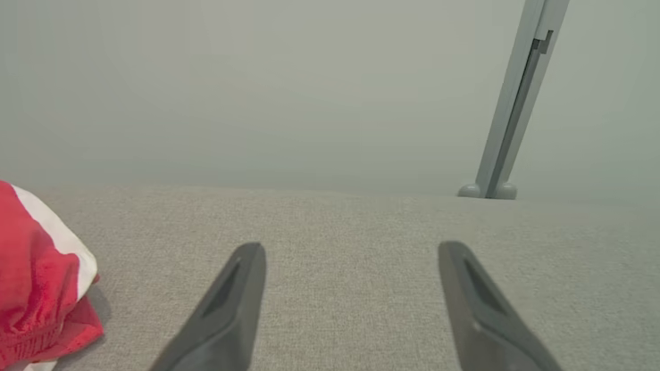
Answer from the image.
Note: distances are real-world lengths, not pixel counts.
Q: For the log: distance between the spot at (102, 224) and the spot at (296, 285)?
A: 188mm
Q: depth of the spot at (102, 224)
A: 384mm
Q: What depth does the camera see the spot at (54, 97) at?
A: 693mm
Q: Which of the spot at (655, 346) and the spot at (595, 247) is at the greater distance from the camera?
A: The spot at (595, 247)
Q: Give the depth of the spot at (296, 285) relative to the camera.
A: 313mm
Q: Can you estimate how far the spot at (595, 247) is from the spot at (543, 24)?
A: 430mm
Q: Camera distance of the spot at (244, 123)?
A: 722mm
